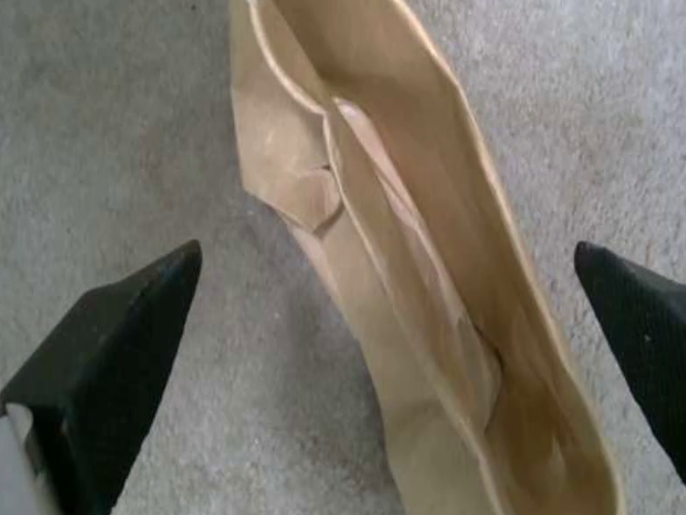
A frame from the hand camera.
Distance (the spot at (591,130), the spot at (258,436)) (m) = 0.218
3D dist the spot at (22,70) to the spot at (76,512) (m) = 0.189
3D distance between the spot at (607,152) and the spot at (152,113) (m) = 0.244
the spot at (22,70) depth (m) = 0.199
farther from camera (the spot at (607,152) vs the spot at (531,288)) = spot at (607,152)
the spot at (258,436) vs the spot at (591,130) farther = spot at (591,130)
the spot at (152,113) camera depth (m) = 0.206
